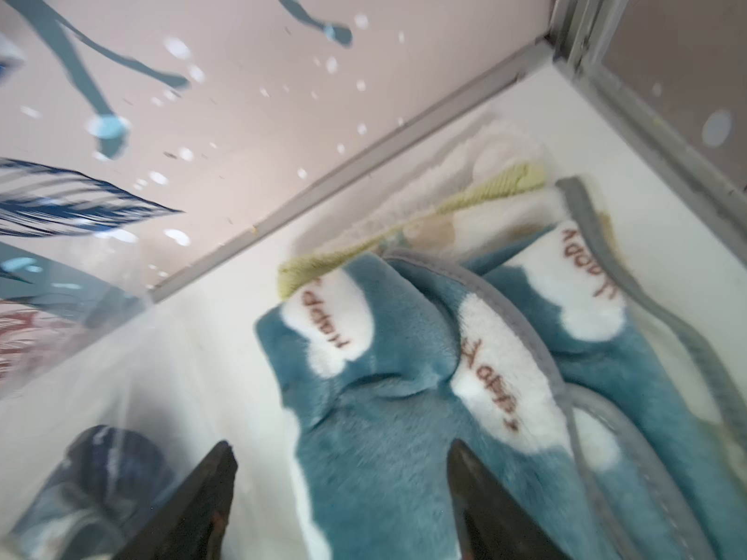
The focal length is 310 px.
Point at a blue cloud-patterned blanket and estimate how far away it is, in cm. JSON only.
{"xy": [419, 351], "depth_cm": 16.9}
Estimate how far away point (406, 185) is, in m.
0.28
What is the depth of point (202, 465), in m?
0.08
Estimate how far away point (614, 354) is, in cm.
14.8
